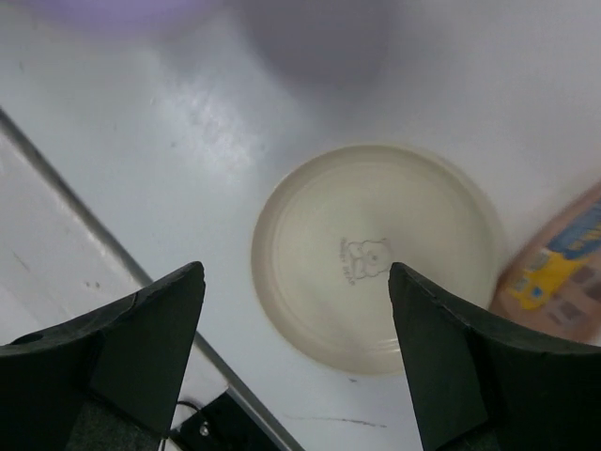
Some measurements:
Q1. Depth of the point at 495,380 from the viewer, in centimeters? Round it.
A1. Approx. 6 cm

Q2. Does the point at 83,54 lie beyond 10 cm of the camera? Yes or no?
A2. Yes

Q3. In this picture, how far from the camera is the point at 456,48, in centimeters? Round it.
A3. Approx. 27 cm

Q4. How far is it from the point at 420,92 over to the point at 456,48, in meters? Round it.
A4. Approx. 0.04 m

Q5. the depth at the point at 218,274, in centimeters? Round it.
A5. Approx. 34 cm

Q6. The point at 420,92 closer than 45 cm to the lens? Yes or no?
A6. Yes

